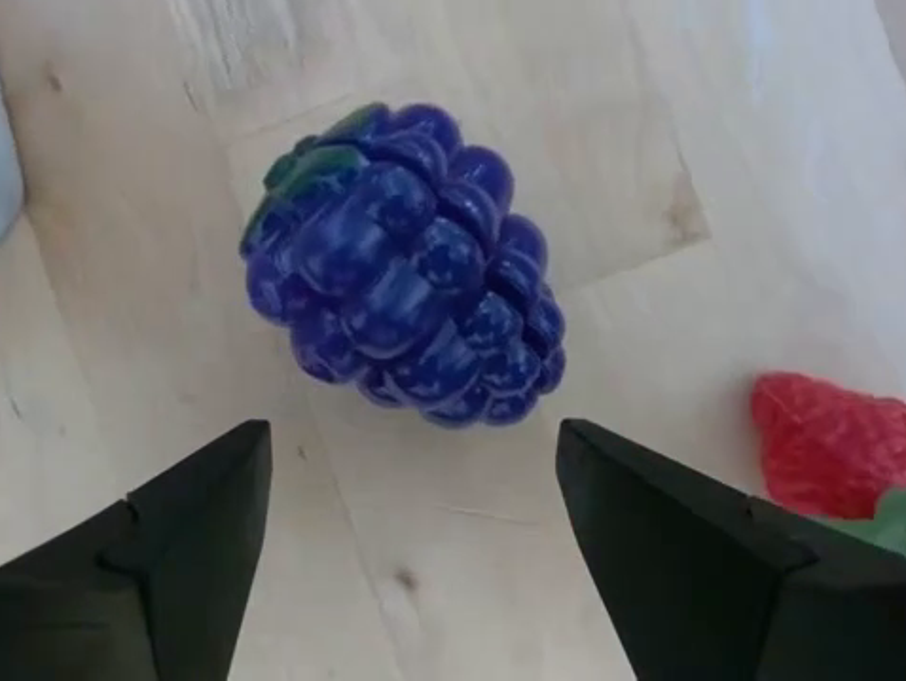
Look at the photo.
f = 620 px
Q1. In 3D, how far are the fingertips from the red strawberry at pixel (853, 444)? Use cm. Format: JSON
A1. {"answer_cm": 7.5}

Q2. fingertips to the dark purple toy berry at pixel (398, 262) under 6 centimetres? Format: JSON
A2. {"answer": true}

